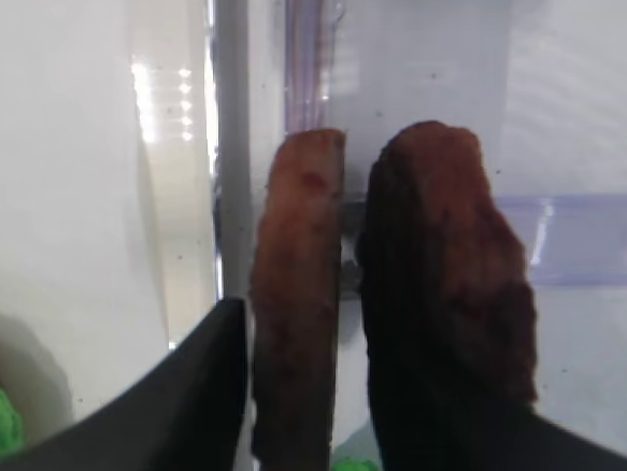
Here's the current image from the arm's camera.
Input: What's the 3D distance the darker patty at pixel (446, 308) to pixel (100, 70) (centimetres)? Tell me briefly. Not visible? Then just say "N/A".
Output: Best guess: 12.7 cm.
